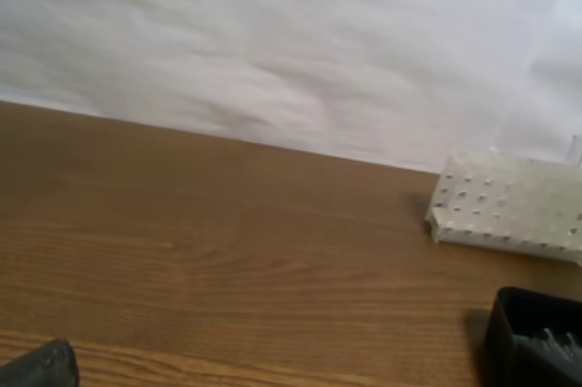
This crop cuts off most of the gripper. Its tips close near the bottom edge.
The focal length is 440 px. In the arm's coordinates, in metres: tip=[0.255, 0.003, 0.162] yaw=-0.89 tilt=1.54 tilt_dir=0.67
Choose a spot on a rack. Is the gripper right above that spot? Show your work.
Rack: at (528, 207)
Going straight down, the gripper lands: below the image
Error right in the image ≈ 0.251 m
Error up in the image ≈ 0.353 m
Image right, in the arm's axes = (cos(yaw), sin(yaw)) = (cos(-0.89), sin(-0.89)) = (0.629, -0.777)
Image up, in the arm's axes = (-sin(yaw), cos(yaw)) = (0.777, 0.629)
Move = error right × image right + error up × image up = 0.251 × (0.629, -0.777) + 0.353 × (0.777, 0.629) = (0.432, 0.027) m
New position = tip + move = (0.255, 0.003) + (0.432, 0.027) = (0.687, 0.030) m
Distance to move = √(0.432² + 0.027²) = 0.433 m
Lined up (within 0.02 m)? 0.433 ≥ 0.02, so no
